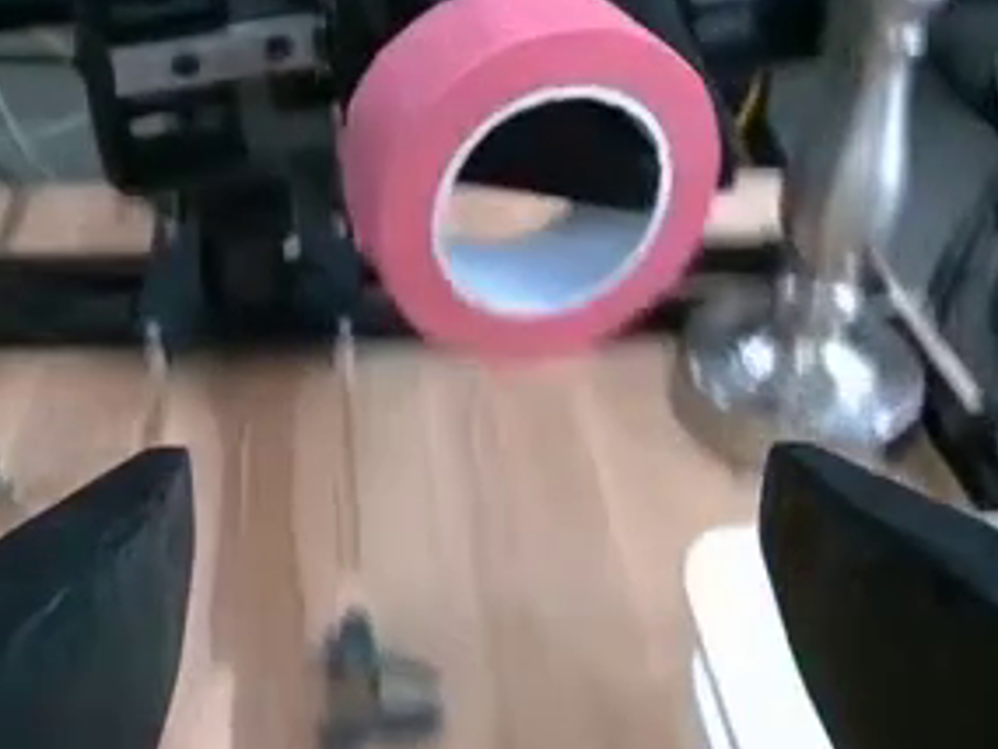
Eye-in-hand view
Measured across, the pink tape roll comes to 6.0 centimetres.
The pink tape roll sits 17.2 centimetres from the camera.
